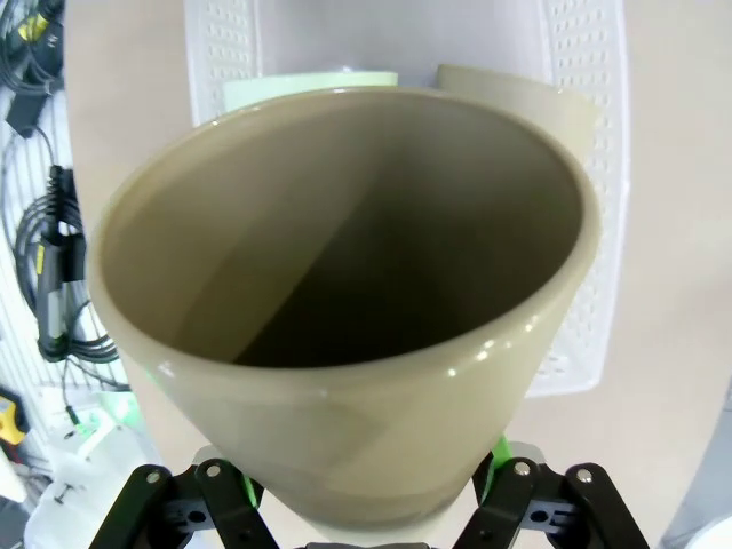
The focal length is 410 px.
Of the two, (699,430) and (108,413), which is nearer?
(699,430)

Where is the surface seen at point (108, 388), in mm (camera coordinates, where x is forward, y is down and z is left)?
(508, 141, 374)

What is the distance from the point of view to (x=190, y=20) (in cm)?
15.4

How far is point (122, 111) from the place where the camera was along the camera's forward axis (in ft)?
0.818

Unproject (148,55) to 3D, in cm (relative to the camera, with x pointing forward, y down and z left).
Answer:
(23.5, -16.7, 15.7)

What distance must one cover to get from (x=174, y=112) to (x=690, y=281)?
1.376ft

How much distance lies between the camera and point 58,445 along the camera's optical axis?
1.534ft

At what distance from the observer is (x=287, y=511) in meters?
0.378

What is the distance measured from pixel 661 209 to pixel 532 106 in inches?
7.06

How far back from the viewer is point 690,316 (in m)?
0.285

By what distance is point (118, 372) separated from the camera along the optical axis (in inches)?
19.82

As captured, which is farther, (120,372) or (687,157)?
(120,372)

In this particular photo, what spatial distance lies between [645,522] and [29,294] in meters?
0.888

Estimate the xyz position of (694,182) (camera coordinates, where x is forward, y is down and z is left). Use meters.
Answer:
(0.247, -0.084, -0.254)

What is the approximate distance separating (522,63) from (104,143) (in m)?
0.302

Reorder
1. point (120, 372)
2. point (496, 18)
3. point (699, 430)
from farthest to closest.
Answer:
point (120, 372) → point (699, 430) → point (496, 18)

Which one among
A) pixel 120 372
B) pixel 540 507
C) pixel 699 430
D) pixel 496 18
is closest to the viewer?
pixel 540 507

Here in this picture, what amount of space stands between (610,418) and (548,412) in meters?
0.068

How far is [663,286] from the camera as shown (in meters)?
0.278

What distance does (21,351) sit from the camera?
1.665 feet

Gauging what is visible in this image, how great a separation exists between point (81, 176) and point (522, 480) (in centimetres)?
34.5

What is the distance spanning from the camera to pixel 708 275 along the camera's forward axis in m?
0.271

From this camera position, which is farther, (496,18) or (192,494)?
(496,18)
